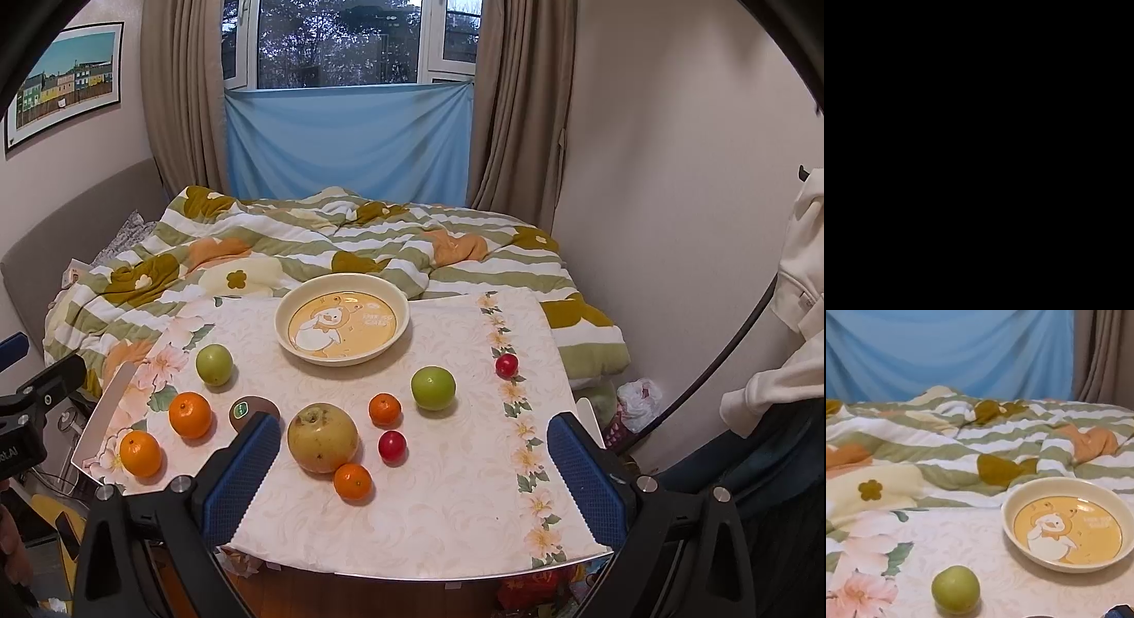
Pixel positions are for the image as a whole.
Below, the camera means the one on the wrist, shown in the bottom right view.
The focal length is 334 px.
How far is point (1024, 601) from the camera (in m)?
0.39
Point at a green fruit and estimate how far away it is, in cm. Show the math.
Position in the image: (955, 589)
Endpoints: (931, 590), (979, 590)
Size in the image = 979 - 931 = 48 px
Real size ≈ 5.3 cm
Depth = focal length · real size / size in the image = 334 · 5.3 / 48 = 36.9 cm
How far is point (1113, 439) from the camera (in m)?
1.06
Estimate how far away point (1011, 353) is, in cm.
153.2
